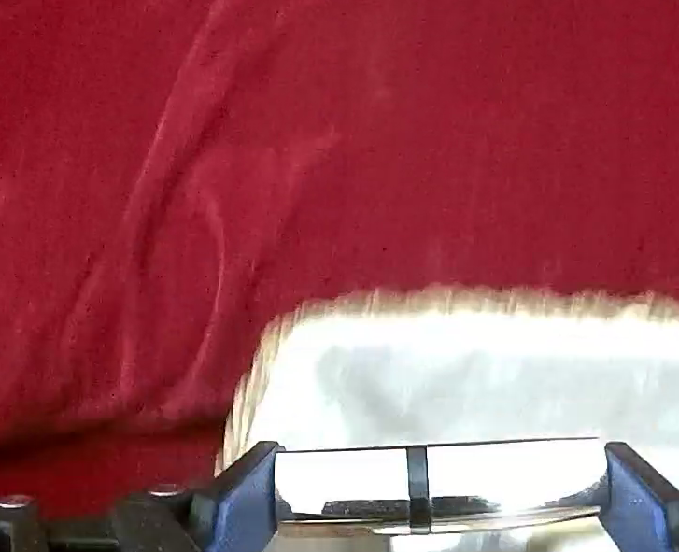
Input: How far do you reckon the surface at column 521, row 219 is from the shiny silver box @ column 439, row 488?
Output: 11.3 centimetres
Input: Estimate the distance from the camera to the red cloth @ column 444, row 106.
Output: 23.6 centimetres
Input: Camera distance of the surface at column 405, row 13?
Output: 25.5 centimetres
